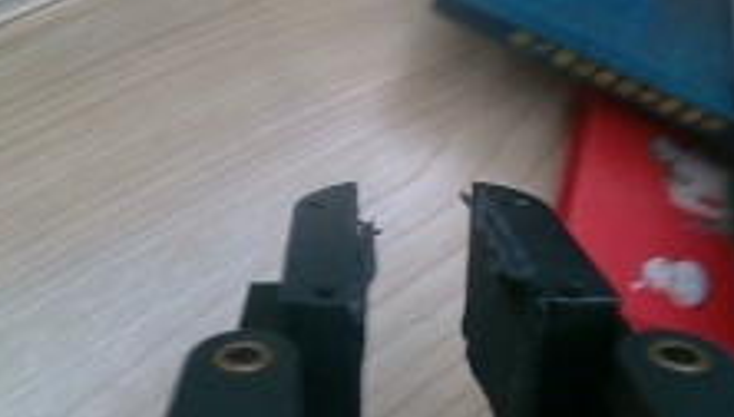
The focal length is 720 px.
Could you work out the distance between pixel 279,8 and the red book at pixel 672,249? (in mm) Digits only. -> 106
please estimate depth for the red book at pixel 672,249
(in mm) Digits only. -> 154
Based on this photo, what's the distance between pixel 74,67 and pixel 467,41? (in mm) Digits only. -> 93
